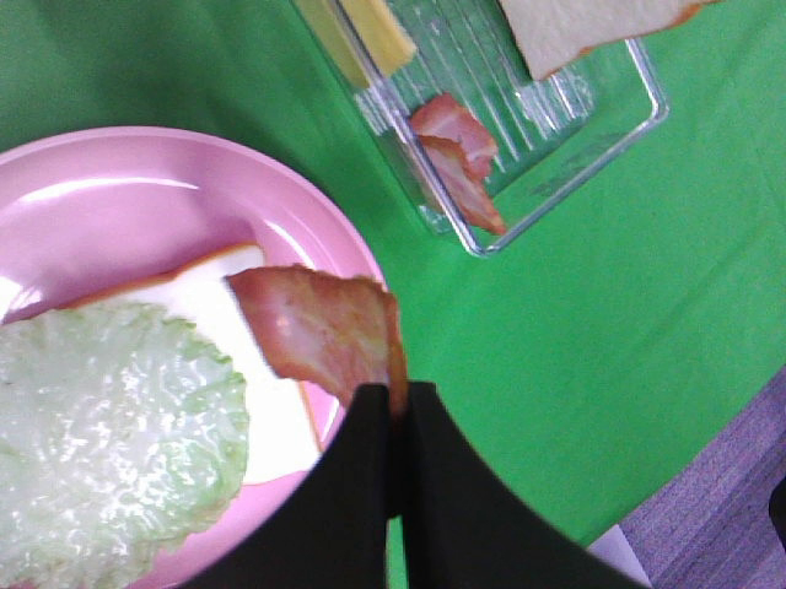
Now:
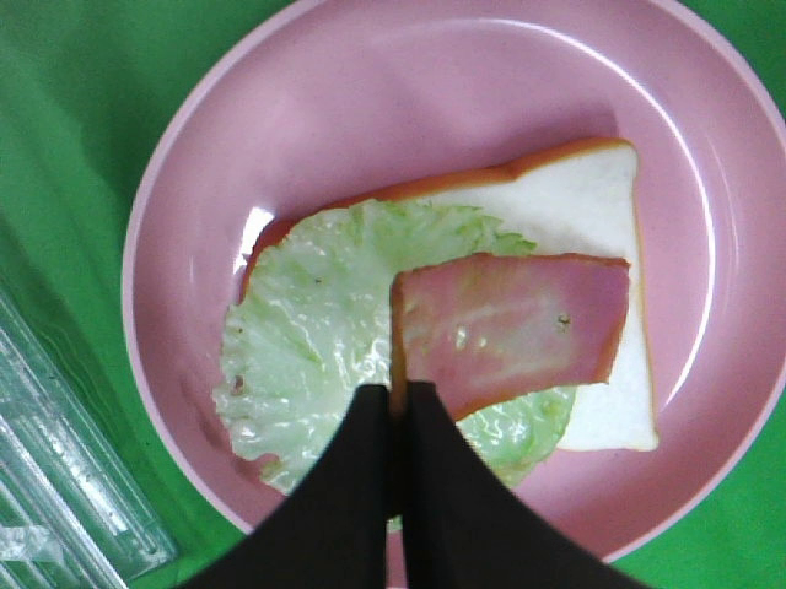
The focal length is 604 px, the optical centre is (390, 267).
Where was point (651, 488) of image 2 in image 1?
hidden
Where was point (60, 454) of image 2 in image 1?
out of view
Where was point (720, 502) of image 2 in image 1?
hidden
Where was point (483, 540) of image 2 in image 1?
on the gripper
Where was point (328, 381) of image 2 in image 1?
[29, 470]
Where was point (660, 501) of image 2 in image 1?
hidden
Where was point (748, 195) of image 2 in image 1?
[343, 270]
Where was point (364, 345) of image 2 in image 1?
[59, 431]
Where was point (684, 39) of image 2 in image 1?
[271, 175]
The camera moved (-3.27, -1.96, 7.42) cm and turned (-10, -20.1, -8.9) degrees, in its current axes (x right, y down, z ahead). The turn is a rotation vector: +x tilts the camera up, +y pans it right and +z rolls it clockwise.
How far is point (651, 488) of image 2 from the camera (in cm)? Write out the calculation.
In image 1: hidden, so can't triangulate
Estimated depth ≈ 21.6 cm
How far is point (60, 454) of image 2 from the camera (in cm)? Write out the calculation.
In image 1: out of view, so can't triangulate
Estimated depth ≈ 22.2 cm
